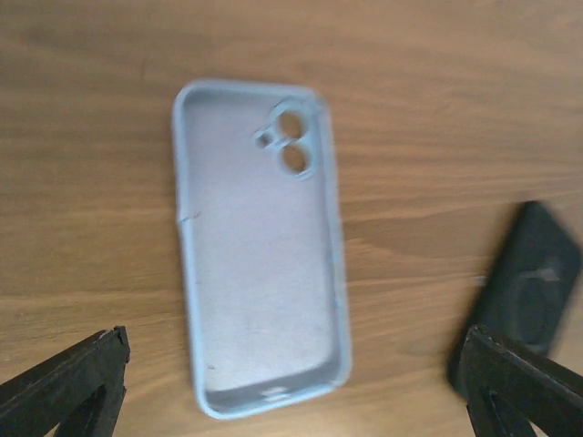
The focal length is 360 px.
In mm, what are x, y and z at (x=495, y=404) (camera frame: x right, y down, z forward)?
(47, 42, 81)

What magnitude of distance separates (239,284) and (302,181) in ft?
0.200

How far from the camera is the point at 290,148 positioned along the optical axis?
184 mm

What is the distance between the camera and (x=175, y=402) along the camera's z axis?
0.157 metres

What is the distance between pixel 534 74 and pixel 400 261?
19.6 cm

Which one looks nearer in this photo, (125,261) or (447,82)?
(125,261)

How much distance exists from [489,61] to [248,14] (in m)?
0.180

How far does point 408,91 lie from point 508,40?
0.371 ft

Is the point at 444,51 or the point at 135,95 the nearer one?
the point at 135,95

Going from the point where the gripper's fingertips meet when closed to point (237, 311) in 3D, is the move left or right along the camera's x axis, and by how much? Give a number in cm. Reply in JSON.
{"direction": "left", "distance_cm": 2.5}

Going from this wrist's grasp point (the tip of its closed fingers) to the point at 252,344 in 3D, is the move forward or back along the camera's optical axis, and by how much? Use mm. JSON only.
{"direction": "forward", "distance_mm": 74}

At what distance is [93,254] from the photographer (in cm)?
14.8

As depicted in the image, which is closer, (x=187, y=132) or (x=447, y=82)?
(x=187, y=132)

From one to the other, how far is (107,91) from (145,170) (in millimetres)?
37

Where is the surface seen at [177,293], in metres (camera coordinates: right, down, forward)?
(-0.051, 0.032, 0.161)

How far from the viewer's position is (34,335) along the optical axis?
0.139 m

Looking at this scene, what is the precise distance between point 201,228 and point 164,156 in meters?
0.037

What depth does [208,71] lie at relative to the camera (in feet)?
0.565

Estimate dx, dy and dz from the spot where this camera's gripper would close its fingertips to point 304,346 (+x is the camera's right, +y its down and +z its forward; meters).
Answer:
(0.007, 0.028, 0.085)

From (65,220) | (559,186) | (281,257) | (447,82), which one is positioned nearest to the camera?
(65,220)

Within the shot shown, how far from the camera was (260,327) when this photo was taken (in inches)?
6.76

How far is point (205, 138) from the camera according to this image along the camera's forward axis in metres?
0.166

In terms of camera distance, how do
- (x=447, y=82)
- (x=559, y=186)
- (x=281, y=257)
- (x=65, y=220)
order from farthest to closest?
(x=559, y=186), (x=447, y=82), (x=281, y=257), (x=65, y=220)

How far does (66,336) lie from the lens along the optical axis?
143 mm

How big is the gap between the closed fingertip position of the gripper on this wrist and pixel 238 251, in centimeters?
8.1

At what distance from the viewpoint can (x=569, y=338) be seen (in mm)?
271

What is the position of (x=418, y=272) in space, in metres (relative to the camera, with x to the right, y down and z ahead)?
(0.078, 0.031, 0.216)
